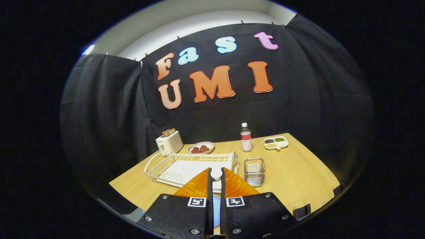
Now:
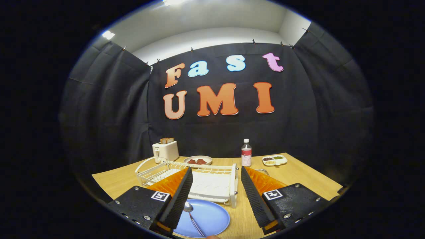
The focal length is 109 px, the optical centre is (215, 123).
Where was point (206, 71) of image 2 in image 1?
[196, 56]
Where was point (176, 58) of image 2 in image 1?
[164, 49]
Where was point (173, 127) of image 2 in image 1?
[174, 117]
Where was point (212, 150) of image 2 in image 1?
[215, 134]
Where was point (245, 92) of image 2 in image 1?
[239, 73]
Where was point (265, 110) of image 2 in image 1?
[263, 89]
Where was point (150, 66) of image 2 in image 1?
[140, 61]
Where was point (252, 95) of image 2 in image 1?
[247, 75]
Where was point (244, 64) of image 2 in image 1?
[235, 45]
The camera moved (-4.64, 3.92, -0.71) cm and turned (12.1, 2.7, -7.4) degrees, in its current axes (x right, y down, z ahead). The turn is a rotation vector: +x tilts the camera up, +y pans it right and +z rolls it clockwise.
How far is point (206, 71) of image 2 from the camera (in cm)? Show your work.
In image 1: (196, 56)
Lens distortion: too large to triangulate
Depth by eye ≈ 91.1 cm
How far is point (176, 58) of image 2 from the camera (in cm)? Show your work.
In image 1: (164, 49)
Lens distortion: too large to triangulate
Depth by eye ≈ 99.3 cm
